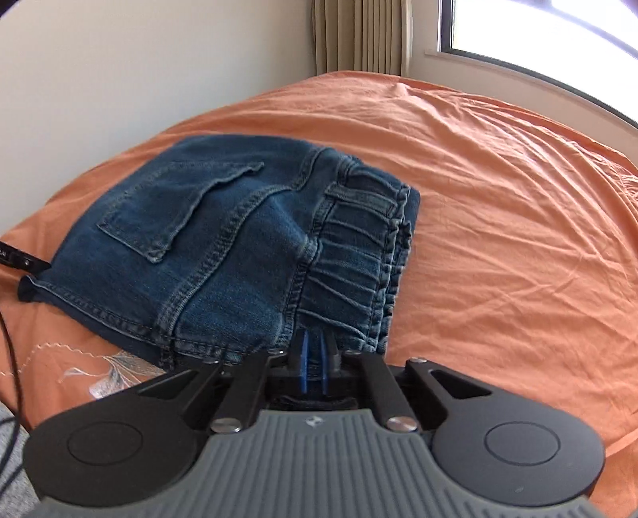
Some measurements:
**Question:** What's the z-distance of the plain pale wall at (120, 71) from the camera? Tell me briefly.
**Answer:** Approximately 24.5 inches.

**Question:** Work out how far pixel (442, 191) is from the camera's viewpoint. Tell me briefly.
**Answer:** Roughly 11.7 inches from the viewpoint.

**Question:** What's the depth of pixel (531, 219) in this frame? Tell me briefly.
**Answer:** Looks like 10.4 inches.

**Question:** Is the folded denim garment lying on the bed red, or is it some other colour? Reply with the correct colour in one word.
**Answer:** Blue

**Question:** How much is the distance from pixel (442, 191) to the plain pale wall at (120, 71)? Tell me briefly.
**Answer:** 39.0 inches or so.

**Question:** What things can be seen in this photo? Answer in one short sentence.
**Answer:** A folded denim garment on an orange bedspread, a black and grey gripper, a curtain, a window and pale walls are in view.

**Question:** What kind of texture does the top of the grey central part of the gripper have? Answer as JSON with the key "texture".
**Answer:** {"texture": "ridged"}

